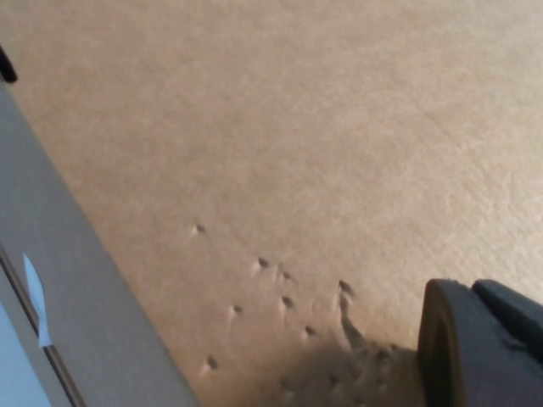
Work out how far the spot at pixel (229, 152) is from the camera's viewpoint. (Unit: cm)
14 centimeters
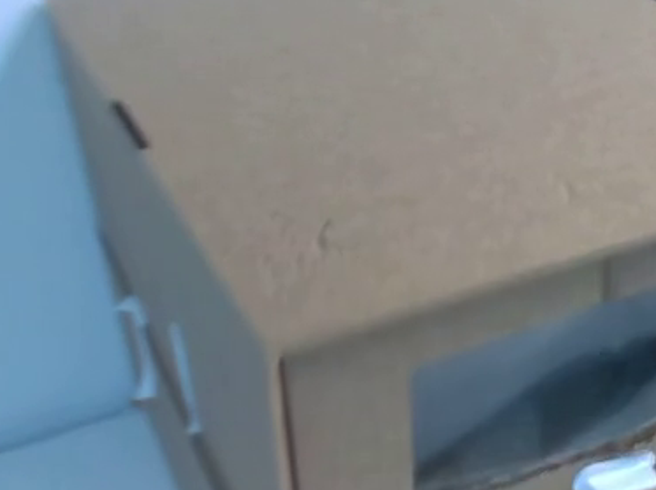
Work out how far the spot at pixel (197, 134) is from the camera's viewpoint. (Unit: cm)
45 centimeters
